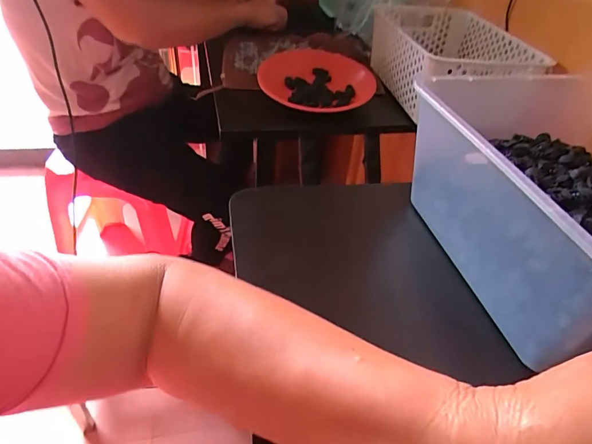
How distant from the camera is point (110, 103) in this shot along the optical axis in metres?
0.878

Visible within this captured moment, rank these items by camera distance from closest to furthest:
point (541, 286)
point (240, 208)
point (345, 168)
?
point (541, 286) → point (240, 208) → point (345, 168)

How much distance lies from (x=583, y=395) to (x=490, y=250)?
0.221 m

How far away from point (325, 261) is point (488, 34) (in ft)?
1.810

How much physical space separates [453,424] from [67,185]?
3.416ft

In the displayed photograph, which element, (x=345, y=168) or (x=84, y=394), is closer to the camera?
(x=84, y=394)

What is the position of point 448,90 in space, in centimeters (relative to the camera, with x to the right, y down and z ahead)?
(19.3, -16.6, 52.2)

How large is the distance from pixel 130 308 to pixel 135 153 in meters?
0.938

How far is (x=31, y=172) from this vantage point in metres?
1.662

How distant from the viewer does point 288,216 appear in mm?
557

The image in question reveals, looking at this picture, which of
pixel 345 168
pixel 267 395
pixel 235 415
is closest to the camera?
pixel 267 395

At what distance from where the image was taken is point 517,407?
170 mm

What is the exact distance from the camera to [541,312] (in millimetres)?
313

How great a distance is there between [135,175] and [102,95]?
1.082ft

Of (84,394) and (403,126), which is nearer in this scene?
(84,394)

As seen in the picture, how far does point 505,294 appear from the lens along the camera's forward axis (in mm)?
358

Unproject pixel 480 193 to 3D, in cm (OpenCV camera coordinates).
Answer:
(16.3, -2.6, 36.5)

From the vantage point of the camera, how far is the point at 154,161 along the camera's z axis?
1.117m

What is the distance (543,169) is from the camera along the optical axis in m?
0.401

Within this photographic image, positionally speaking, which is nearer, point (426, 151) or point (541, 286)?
point (541, 286)

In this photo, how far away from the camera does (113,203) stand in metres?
1.387

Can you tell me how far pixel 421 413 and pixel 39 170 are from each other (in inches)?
72.20

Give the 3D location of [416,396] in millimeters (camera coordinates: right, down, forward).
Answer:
(55, 80, 189)
